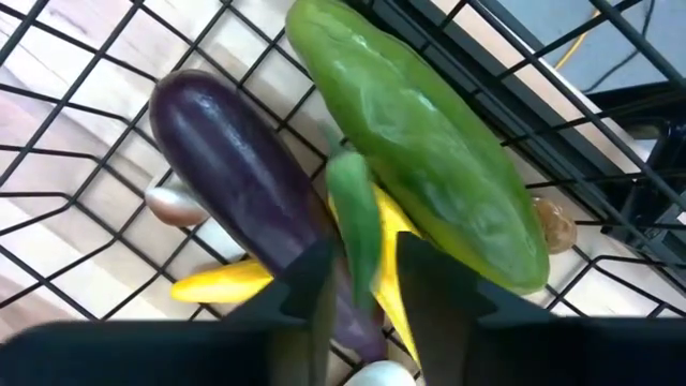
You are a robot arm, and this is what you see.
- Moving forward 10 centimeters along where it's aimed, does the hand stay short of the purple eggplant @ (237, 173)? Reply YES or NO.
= NO
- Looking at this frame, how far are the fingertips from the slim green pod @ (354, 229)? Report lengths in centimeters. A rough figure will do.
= 3
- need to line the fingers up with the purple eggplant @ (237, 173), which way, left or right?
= left
